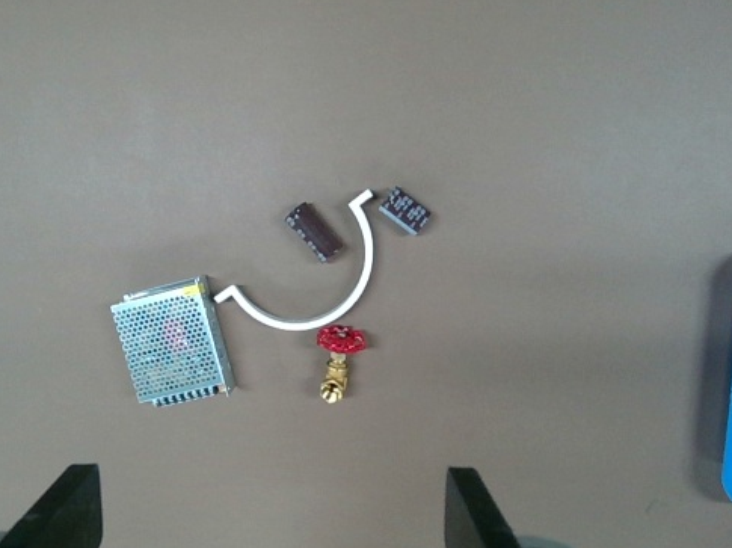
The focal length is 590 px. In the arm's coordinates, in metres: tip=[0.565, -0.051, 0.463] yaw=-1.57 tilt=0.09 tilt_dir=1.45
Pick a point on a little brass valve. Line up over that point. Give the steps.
Little brass valve: pixel (343, 340)
Spot straight below the gripper: (340, 304)
Gap right in the picture ≈ 0.003 m
Gap up in the picture ≈ -0.036 m
Picture right, in the arm's axes = (cos(yaw), sin(yaw)) = (cos(-1.57), sin(-1.57)) = (0.001, -1.000)
Picture up, in the arm's axes = (-sin(yaw), cos(yaw)) = (1.000, 0.001)
Move = gap right · picture right + gap up · picture up = 0.003 · (0.001, -1.000) + (-0.036) · (1.000, 0.001) = (-0.036, -0.003) m
New position = tip + move = (0.565, -0.051) + (-0.036, -0.003) = (0.529, -0.054) m
Length of the move = √((-0.036)² + (-0.003)²) = 0.036 m
Lined up before moving (within 0.02 m)? 0.036 ≥ 0.02, so no
